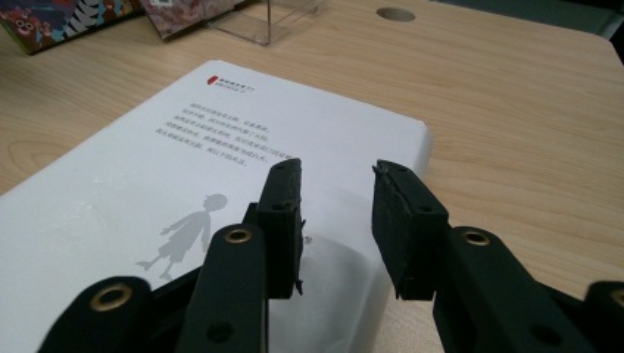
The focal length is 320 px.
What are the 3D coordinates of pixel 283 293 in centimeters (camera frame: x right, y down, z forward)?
(-0.7, 2.9, 7.8)

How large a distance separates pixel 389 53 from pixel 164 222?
0.923 feet

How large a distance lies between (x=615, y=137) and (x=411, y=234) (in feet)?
0.916

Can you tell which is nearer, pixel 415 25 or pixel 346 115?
pixel 346 115

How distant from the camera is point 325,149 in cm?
15.6

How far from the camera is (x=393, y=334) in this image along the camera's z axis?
0.135 metres

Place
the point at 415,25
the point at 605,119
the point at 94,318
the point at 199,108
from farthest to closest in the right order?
the point at 415,25 > the point at 605,119 > the point at 199,108 > the point at 94,318

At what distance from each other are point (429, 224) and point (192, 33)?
1.098 ft

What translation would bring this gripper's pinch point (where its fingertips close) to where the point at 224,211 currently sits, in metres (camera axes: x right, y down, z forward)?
(-0.043, 0.007, 0.014)

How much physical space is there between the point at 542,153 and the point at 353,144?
15.9 centimetres

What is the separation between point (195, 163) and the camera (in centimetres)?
14.4

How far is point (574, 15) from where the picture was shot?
1.422 m

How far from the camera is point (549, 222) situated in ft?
0.603

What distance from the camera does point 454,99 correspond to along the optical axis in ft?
0.890

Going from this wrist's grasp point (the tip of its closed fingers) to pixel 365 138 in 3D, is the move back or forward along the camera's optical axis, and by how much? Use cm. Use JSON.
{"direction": "forward", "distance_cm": 5.1}

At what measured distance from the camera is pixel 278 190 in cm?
8.3

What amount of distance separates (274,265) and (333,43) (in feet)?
0.998

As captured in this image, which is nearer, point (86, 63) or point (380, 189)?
point (380, 189)

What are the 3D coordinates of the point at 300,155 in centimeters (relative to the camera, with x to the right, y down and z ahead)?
(-0.5, -1.0, 15.2)

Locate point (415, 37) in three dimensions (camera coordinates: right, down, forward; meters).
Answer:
(0.117, -0.156, 0.357)

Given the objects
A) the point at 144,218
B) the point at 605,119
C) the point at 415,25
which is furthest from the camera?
the point at 415,25

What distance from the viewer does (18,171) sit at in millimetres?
185

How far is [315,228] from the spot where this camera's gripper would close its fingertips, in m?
0.020

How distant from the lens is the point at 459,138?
23.3cm

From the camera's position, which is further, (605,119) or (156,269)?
(605,119)

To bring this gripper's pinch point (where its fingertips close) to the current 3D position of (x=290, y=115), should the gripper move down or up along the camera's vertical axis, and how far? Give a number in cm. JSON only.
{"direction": "up", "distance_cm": 3.9}

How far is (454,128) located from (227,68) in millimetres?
169
